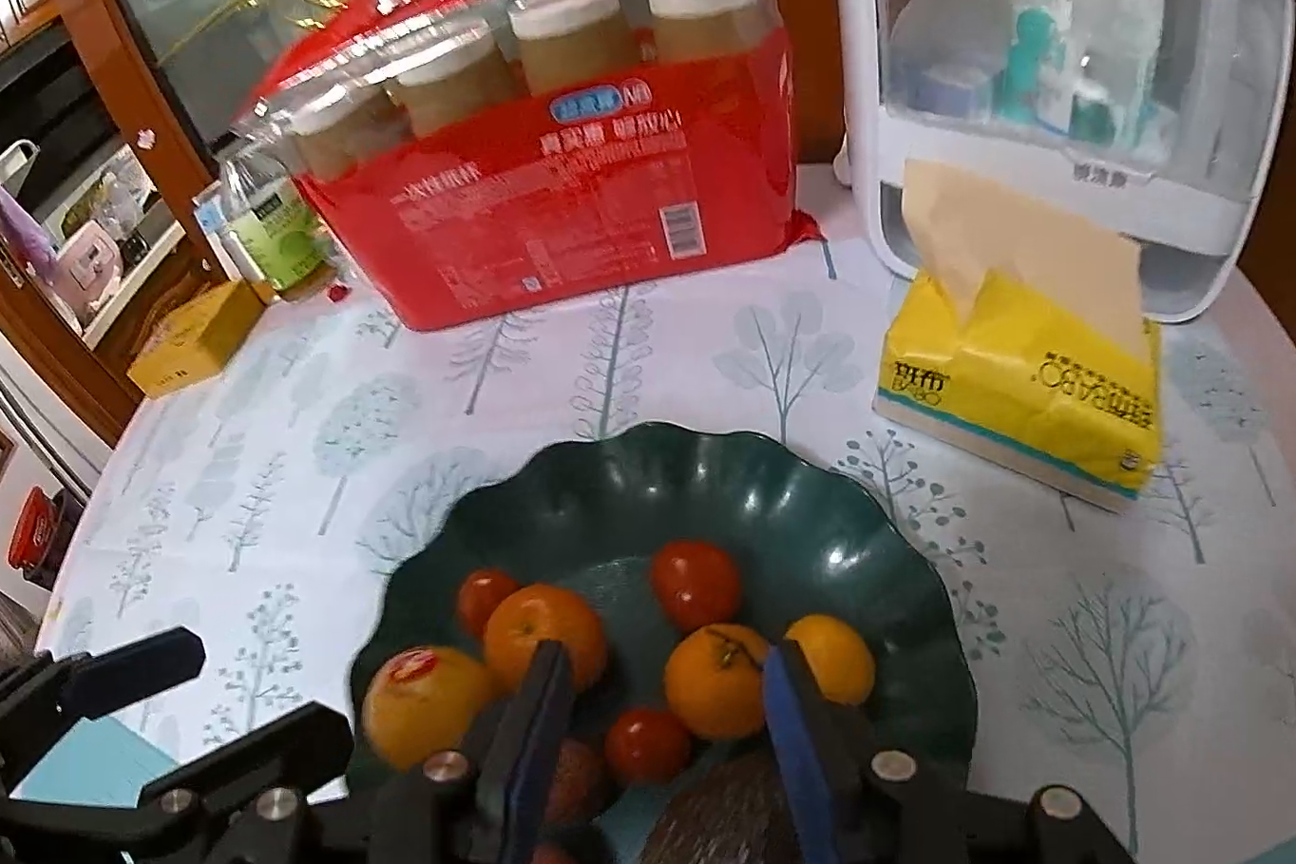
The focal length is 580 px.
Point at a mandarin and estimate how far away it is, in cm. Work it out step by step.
Position in the image: (716, 681)
Opposite edges: (709, 741), (721, 622)
Apparent span = sqrt((721 - 709)^2 + (741 - 622)^2) = 120 px
Actual span: about 4.0 cm
Depth = focal length * actual span / apparent span = 580 * 4.0 / 120 = 19.3 cm
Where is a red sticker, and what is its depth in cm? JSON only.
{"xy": [412, 666], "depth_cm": 18.3}
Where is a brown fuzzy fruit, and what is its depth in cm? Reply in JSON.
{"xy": [731, 838], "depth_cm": 13.3}
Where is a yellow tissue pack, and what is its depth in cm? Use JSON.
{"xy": [1025, 392], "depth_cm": 20.1}
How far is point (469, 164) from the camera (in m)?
0.26
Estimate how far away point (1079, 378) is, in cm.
18.9
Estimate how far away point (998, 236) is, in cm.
20.4
